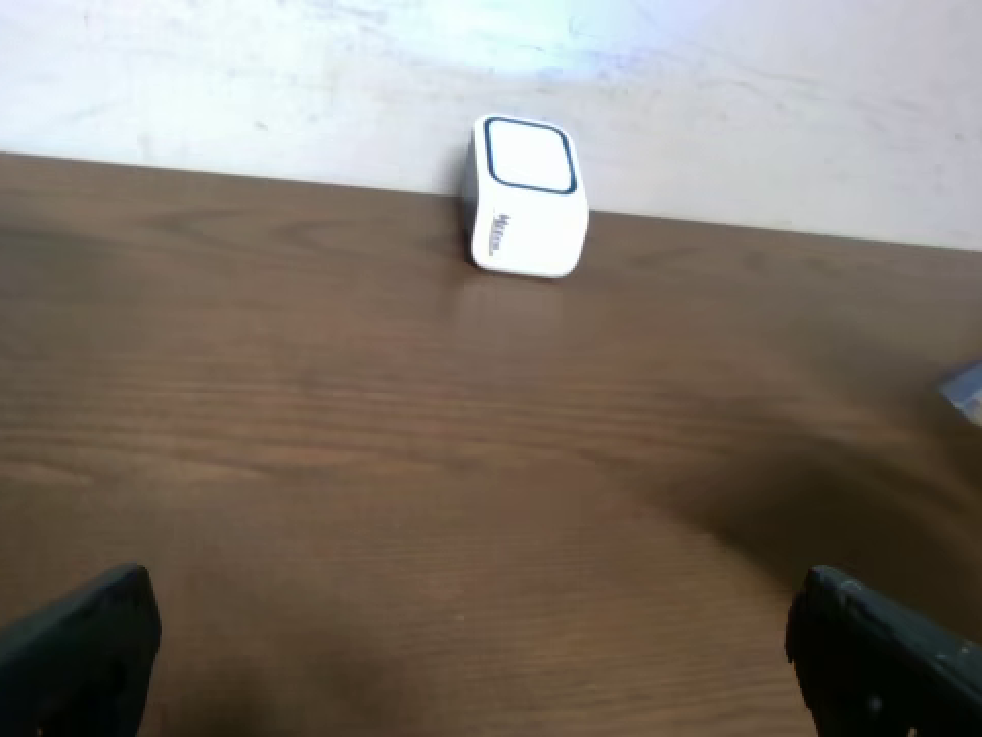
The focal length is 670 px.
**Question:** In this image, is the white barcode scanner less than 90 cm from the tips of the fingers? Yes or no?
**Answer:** Yes.

